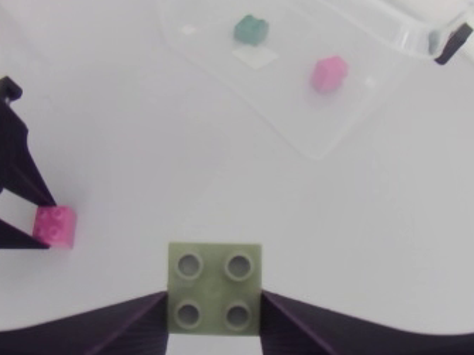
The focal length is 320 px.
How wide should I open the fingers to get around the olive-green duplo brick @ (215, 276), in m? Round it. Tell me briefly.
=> The real-world width of the olive-green duplo brick @ (215, 276) is close to 0.03 m.
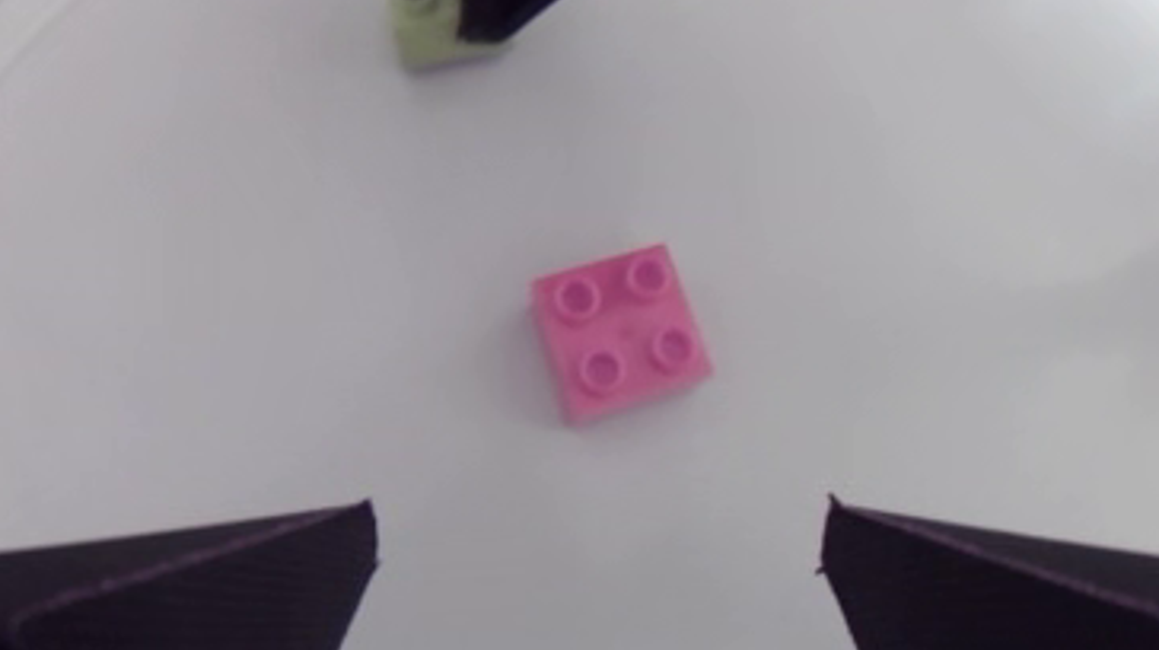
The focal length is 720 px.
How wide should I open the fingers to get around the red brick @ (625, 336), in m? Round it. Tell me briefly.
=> The real-world width of the red brick @ (625, 336) is close to 0.03 m.
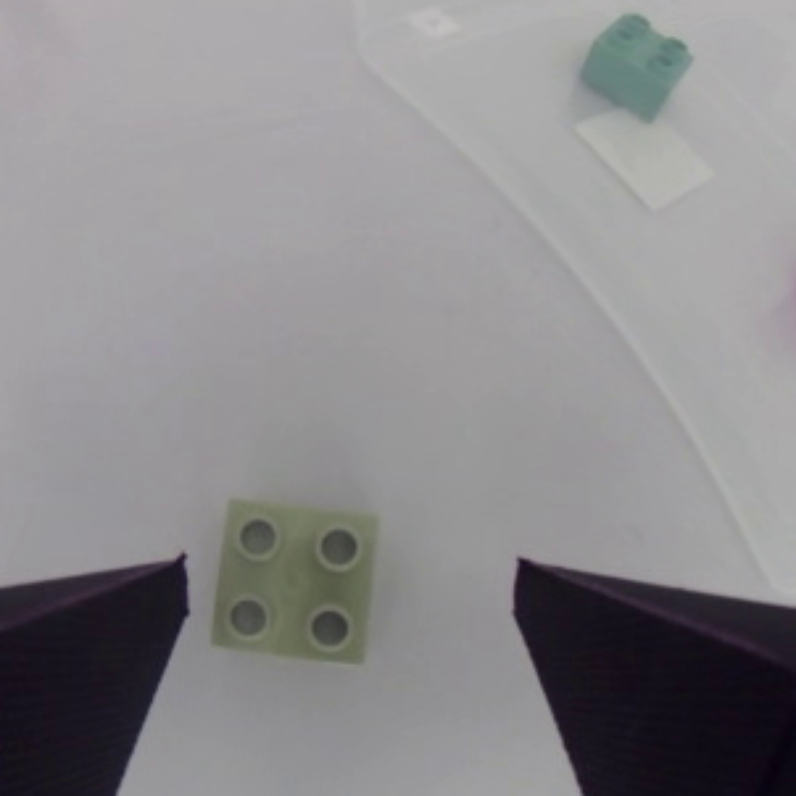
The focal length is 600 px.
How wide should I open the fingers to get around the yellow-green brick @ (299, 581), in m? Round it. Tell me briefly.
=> The real-world width of the yellow-green brick @ (299, 581) is close to 0.03 m.
